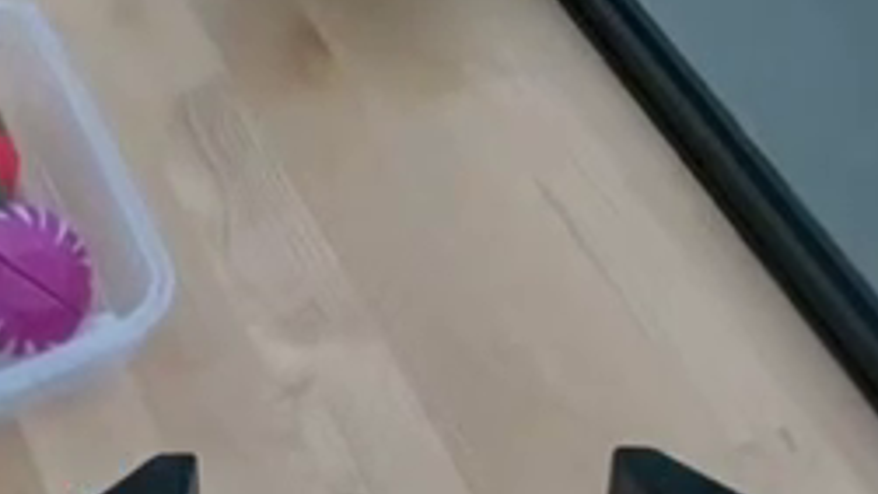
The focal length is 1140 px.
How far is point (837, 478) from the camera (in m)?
0.418
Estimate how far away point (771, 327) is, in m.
0.449
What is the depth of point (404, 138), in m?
0.491
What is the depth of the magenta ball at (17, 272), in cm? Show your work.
True size ≈ 5.4 cm
Endpoints: (17, 204), (17, 352)
Size in pixels = 352 - 204 = 148 px
Distance from the camera = focal length × true size / size in pixels = 1140 × 5.4 / 148 = 41.6 cm
